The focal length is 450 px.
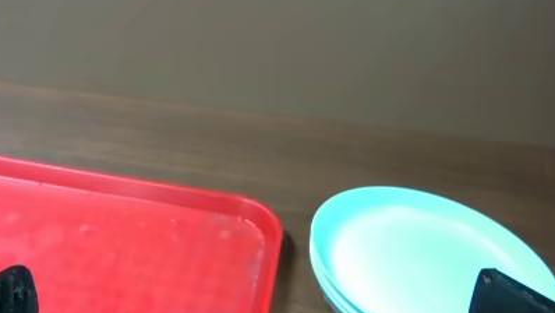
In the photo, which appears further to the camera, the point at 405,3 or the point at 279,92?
the point at 279,92

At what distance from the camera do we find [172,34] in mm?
591

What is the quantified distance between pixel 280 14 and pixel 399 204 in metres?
0.28

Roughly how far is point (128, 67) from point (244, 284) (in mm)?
392

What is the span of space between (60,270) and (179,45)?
349mm

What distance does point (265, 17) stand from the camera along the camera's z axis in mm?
569

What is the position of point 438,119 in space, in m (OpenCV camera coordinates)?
(0.215, -0.051, 0.616)

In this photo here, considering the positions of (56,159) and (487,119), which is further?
(487,119)

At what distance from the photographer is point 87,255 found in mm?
361

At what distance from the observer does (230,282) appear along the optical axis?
35.4 cm

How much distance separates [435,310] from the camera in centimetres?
34.9

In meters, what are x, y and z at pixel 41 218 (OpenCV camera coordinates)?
(-0.208, 0.054, 0.391)

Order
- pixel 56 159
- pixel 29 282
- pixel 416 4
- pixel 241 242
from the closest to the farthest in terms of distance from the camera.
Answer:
pixel 29 282
pixel 241 242
pixel 56 159
pixel 416 4

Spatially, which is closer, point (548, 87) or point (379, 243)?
point (379, 243)

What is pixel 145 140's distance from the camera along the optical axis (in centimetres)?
53.9

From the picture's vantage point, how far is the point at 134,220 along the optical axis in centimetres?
40.4

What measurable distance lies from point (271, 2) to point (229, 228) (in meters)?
0.30

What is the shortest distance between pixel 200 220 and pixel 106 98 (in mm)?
316

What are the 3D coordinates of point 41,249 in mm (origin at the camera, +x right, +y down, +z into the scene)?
(-191, 75, 360)

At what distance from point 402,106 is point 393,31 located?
104 millimetres

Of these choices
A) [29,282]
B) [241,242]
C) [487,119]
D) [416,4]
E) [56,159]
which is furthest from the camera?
[487,119]

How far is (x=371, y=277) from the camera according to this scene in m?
0.37

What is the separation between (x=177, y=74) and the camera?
619mm
